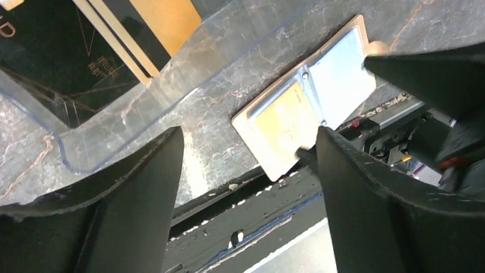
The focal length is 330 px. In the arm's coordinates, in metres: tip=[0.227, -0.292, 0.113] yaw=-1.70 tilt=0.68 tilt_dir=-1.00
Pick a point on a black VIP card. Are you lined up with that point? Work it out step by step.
Black VIP card: at (1, 52)
Spot straight below the gripper: (170, 60)
Offset right in the picture ≈ -0.088 m
Offset up in the picture ≈ 0.031 m
Picture right, in the arm's axes = (cos(yaw), sin(yaw)) = (cos(-1.70), sin(-1.70)) = (-0.129, -0.992)
Picture up, in the arm's axes = (-sin(yaw), cos(yaw)) = (0.992, -0.129)
Move = offset right × picture right + offset up × picture up = -0.088 × (-0.129, -0.992) + 0.031 × (0.992, -0.129) = (0.042, 0.083) m
New position = tip + move = (0.227, -0.292) + (0.042, 0.083) = (0.269, -0.209) m
Length of the move = √(0.042² + 0.083²) = 0.093 m
Lined up (within 0.02 m)? 0.093 ≥ 0.02, so no
